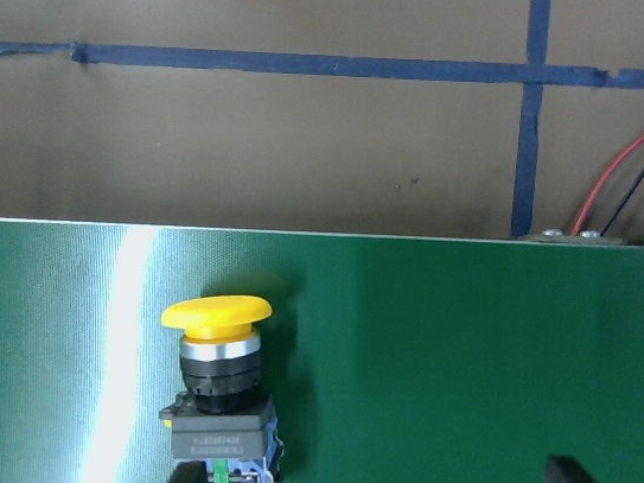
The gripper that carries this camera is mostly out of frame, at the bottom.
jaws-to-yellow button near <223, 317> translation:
Left: 5.1 cm / up: 3.9 cm / forward: 4.2 cm.
